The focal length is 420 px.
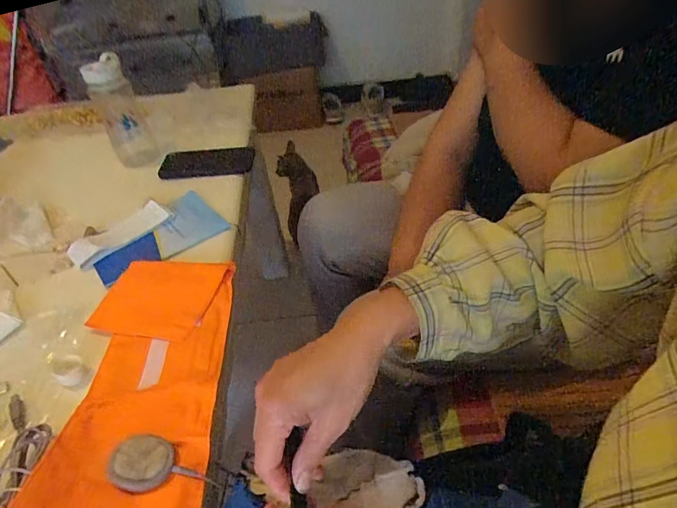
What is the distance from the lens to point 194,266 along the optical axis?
0.534m

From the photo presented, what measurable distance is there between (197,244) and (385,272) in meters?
0.379

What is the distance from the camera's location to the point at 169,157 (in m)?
0.778

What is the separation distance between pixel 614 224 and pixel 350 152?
1114 mm

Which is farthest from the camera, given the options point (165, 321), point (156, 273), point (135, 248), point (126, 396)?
point (135, 248)

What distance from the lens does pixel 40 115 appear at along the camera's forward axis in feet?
3.412

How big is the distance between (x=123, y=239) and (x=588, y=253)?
0.593m

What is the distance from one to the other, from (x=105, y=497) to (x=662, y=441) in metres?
0.371

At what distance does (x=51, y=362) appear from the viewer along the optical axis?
1.418 ft

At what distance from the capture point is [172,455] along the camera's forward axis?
0.353 meters

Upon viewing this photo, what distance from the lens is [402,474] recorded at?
14.59 inches

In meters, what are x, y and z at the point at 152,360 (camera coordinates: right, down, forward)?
(-0.194, 0.110, 0.433)

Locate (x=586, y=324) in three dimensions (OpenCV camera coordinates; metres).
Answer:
(0.201, 0.057, 0.338)

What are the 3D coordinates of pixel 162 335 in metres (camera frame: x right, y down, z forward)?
(-0.194, 0.090, 0.460)

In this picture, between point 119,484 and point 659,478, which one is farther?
point 119,484

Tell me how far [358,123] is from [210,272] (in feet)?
2.822

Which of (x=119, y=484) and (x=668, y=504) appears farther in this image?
(x=119, y=484)

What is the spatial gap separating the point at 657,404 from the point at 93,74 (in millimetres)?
873

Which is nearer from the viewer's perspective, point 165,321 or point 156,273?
point 165,321

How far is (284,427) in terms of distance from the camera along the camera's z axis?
0.972ft

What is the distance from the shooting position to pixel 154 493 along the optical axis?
330mm

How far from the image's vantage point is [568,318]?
341 millimetres

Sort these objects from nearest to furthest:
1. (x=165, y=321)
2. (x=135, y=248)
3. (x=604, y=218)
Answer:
1. (x=604, y=218)
2. (x=165, y=321)
3. (x=135, y=248)
